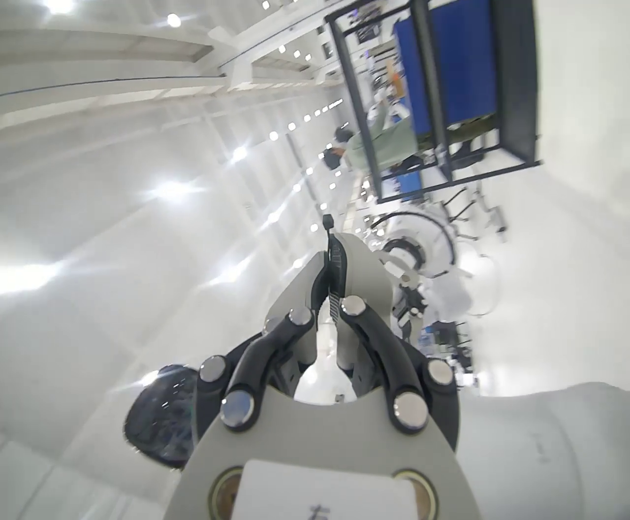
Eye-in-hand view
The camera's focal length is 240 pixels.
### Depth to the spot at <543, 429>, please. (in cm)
The distance from the camera to the spot at <543, 429> is 30.5 centimetres.

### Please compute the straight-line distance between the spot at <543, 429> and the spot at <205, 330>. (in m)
Straight-line distance, the spot at <543, 429> to the spot at <205, 330>: 4.002 metres.

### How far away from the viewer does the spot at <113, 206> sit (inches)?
Measured from the camera, the spot at <113, 206> is 116.8 inches away.

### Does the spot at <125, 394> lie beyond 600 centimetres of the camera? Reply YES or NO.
NO

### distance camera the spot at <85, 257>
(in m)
From where the picture was taken, the spot at <85, 257> is about 2.631 metres away.

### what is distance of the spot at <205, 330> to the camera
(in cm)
The depth of the spot at <205, 330> is 354.0 centimetres.

